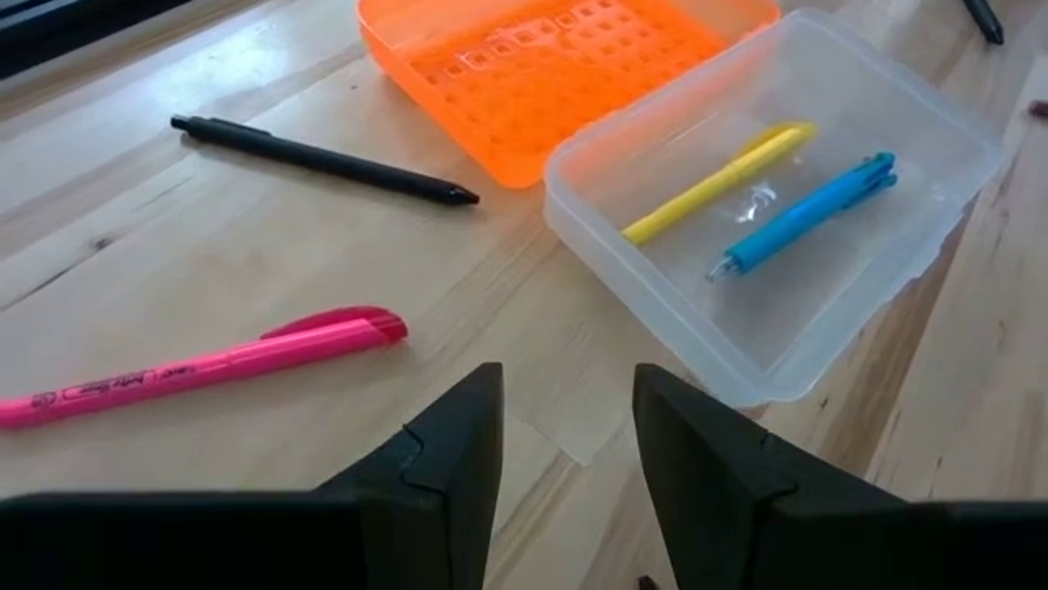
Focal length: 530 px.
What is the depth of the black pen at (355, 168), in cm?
24.4
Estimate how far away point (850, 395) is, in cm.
22.4
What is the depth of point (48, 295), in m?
0.199
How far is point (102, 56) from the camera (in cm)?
26.2
